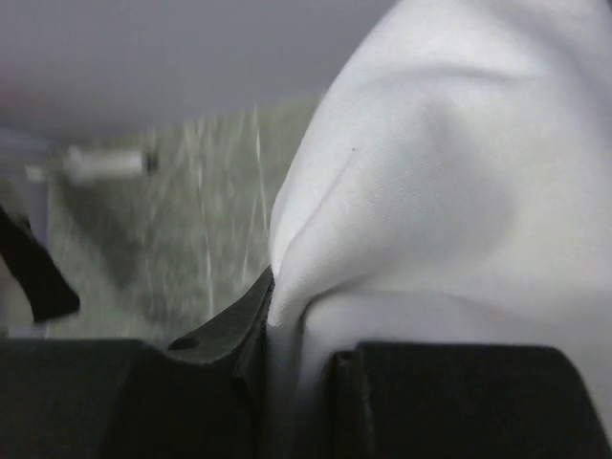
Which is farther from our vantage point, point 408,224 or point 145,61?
point 145,61

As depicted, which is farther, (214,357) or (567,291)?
(567,291)

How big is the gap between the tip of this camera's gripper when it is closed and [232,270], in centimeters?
31.2

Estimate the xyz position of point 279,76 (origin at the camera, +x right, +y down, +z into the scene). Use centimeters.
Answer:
(-3.1, -13.8, 34.3)

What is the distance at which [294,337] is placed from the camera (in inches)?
3.54

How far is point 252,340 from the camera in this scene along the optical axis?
7.7cm

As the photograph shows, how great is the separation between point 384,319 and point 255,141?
36.9cm

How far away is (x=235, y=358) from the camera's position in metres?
0.063

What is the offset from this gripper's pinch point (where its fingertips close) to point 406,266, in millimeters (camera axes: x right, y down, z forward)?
(31, -8, -48)

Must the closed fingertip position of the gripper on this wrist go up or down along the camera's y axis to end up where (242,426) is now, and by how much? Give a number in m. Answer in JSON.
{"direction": "down", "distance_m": 0.017}

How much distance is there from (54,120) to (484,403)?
615mm

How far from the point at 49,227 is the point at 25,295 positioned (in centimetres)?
34.1

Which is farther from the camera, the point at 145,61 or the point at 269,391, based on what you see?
the point at 145,61

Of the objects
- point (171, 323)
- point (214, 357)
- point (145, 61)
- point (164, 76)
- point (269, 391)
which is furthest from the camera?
point (171, 323)

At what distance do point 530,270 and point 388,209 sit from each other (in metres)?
0.051

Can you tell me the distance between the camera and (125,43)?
29.1cm

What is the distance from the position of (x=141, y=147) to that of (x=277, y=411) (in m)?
0.559

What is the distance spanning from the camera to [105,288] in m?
0.601

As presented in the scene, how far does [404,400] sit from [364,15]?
26.5cm

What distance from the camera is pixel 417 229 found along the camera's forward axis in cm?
10.3

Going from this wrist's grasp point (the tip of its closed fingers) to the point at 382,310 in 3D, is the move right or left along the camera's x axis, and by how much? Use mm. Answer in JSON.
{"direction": "right", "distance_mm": 23}

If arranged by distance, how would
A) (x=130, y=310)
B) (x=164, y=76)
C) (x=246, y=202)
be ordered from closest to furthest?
(x=164, y=76) → (x=246, y=202) → (x=130, y=310)

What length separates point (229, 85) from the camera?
0.368 m

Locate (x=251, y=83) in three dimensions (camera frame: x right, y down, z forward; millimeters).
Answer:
(-60, -139, 361)

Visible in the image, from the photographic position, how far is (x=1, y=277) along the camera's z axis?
42.2 cm

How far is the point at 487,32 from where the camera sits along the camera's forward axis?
0.123 meters

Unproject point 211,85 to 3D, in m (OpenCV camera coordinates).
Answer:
(-0.099, -0.139, 0.366)
